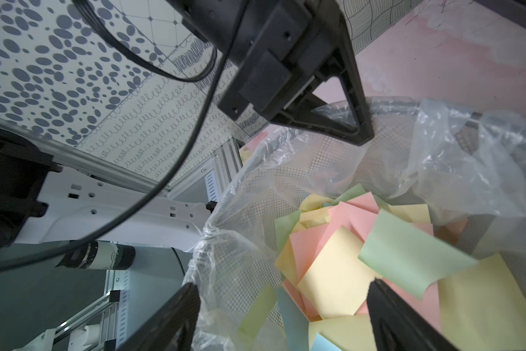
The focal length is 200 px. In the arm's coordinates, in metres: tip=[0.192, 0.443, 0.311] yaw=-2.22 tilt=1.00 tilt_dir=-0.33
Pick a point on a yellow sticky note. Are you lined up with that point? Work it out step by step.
Yellow sticky note: at (334, 283)
Going straight down, the gripper lands at: (339, 289)
Offset right in the image ≈ -0.004 m
Offset up in the image ≈ 0.005 m
Image right, in the arm's axes = (cos(yaw), sin(yaw)) = (cos(-2.22), sin(-2.22)) = (-0.605, -0.797)
Image up, in the arm's axes = (-sin(yaw), cos(yaw)) = (0.797, -0.605)
Move = offset right × image right + offset up × image up = -0.004 × (-0.605, -0.797) + 0.005 × (0.797, -0.605) = (0.006, 0.000) m
Target = tip + move = (0.192, 0.443) + (0.006, 0.000) = (0.198, 0.443) m
Distance to move = √(0.006² + 0.000²) = 0.006 m
Lined up (within 0.02 m)? 0.006 < 0.02, so yes
